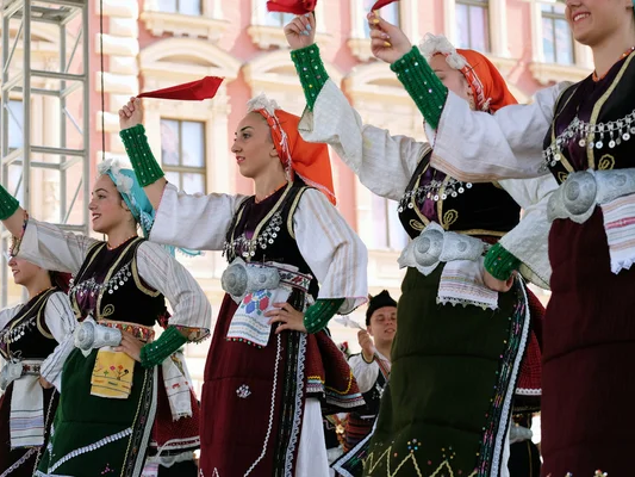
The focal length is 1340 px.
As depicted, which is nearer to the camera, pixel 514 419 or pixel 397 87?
pixel 514 419

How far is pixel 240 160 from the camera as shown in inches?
190

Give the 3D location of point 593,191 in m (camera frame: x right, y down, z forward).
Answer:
(0.61, -0.10, 2.96)

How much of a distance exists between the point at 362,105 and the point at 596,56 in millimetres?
12864

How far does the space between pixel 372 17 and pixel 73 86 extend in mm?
5062

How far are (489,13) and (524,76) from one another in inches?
37.9

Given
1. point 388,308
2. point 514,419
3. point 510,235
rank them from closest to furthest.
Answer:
point 510,235 < point 514,419 < point 388,308

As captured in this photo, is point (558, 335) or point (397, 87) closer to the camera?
point (558, 335)

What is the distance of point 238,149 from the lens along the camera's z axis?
4.82 m

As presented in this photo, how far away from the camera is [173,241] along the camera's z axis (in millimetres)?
4902

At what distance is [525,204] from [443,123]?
77 cm

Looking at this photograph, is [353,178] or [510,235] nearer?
[510,235]

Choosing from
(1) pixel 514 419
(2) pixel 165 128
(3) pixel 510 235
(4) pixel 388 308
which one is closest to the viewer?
(3) pixel 510 235

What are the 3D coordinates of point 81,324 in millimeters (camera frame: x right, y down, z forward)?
(-904, 331, 5123)

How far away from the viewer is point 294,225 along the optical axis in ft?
14.9

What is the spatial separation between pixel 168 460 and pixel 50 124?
8.34 m

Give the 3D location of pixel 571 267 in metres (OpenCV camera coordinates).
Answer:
(0.56, 0.06, 2.95)

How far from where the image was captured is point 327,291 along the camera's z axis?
173 inches

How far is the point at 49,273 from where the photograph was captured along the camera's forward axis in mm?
6157

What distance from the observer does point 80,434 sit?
5.01 meters

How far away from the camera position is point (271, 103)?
4888mm

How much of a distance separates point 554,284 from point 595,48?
1.90ft

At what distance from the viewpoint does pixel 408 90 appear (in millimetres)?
3215
